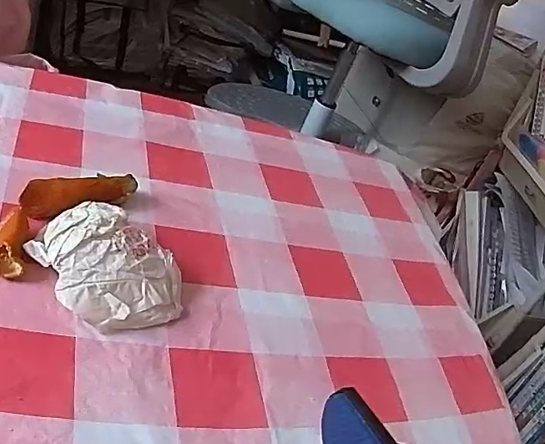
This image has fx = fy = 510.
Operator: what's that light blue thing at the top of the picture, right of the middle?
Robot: it looks like the seat of a chair on a grey post.
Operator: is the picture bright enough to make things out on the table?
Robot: yes, the table is well lit and the things on it are easy to see.
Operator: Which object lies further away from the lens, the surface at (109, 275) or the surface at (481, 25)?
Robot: The surface at (481, 25)
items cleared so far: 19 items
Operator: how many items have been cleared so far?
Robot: 19 items
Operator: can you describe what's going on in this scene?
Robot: a table with a red and white checked cover has a crumpled white wrapper and some orange-brown peel-like pieces on it. behind it there's a light blue chair and a cluttered room, with shelves of books and papers on the right. a dark blue tip pokes in at the bottom edge.
